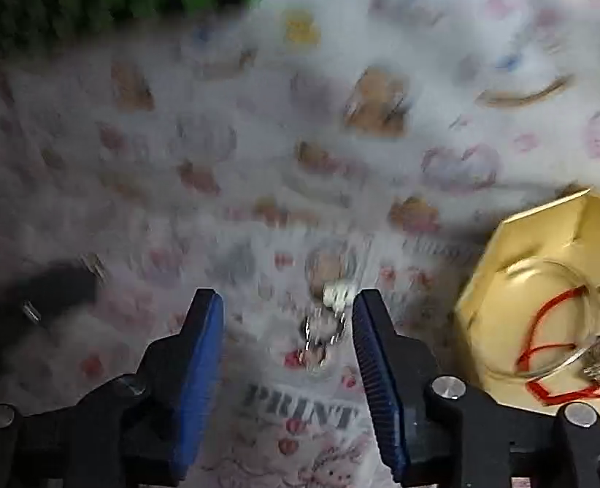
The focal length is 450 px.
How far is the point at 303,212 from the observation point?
263 millimetres

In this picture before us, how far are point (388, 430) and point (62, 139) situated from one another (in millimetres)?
298

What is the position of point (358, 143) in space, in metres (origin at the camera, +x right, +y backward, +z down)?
(0.028, -0.206, -0.047)

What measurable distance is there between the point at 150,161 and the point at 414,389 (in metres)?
0.235

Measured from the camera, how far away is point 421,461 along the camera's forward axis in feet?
0.226

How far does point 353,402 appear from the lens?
7.51 inches

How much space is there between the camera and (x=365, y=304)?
0.377 feet

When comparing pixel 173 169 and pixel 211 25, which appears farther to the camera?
pixel 173 169

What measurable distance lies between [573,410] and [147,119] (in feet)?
0.796

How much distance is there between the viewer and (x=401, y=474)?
0.070 metres

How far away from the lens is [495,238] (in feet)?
0.604

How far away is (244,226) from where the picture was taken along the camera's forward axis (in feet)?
0.891

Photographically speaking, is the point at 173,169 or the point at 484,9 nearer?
the point at 484,9

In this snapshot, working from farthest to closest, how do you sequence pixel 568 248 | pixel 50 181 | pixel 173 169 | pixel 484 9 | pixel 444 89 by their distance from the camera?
1. pixel 50 181
2. pixel 173 169
3. pixel 568 248
4. pixel 444 89
5. pixel 484 9

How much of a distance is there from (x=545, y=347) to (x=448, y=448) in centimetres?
14.1

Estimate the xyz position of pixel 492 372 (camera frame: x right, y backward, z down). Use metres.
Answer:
(0.085, -0.181, 0.059)

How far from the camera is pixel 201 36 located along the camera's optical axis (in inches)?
7.18

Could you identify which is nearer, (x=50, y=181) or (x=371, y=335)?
(x=371, y=335)

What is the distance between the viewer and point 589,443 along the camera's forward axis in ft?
0.198

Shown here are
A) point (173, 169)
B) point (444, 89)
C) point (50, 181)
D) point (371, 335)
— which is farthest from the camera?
point (50, 181)

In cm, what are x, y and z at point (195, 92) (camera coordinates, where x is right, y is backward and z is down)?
(-5.3, -21.2, -7.6)

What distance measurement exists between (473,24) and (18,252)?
0.340 m

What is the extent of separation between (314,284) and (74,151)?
198 millimetres
